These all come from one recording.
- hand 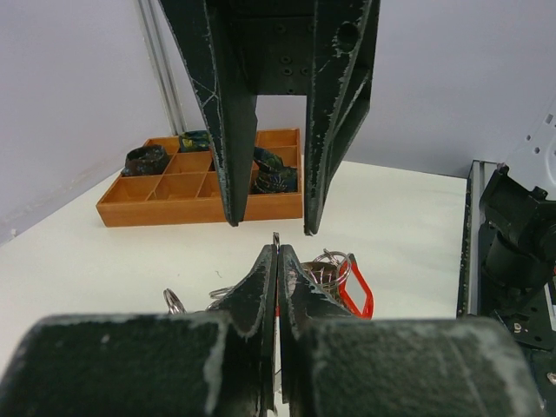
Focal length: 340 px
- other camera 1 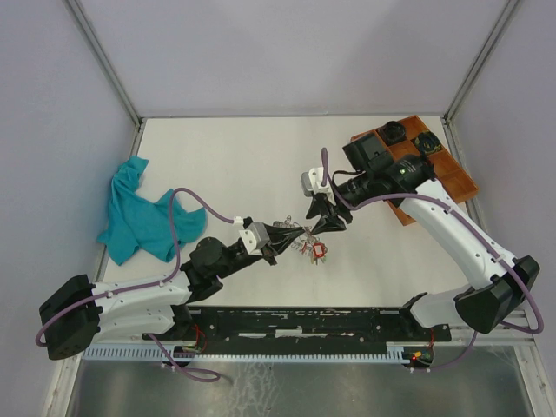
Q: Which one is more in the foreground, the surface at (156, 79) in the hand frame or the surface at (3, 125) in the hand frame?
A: the surface at (3, 125) in the hand frame
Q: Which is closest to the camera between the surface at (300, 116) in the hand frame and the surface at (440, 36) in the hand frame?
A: the surface at (440, 36) in the hand frame
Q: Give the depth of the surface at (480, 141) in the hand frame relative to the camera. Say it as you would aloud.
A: six hundred forty-six millimetres
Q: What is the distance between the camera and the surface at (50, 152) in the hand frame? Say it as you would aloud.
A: six hundred forty-two millimetres
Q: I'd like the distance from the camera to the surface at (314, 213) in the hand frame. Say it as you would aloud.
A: one hundred forty-seven millimetres
